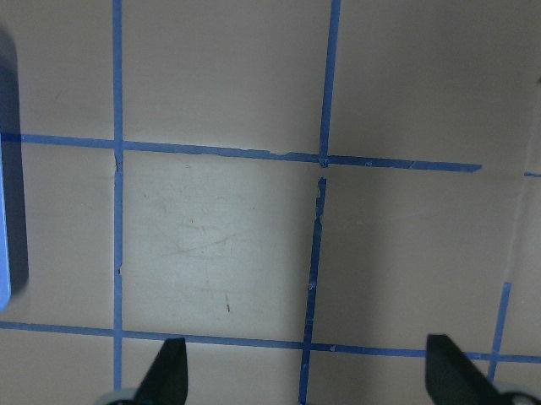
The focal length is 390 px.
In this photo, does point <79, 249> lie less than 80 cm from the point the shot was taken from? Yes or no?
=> yes
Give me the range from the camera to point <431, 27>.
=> 43.3 cm
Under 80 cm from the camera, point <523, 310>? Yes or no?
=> yes
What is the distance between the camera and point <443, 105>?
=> 44.8 cm
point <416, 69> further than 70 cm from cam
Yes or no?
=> no
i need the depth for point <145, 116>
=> 45.2 cm
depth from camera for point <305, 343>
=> 50.1 cm
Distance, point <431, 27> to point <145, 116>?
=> 33.6 cm
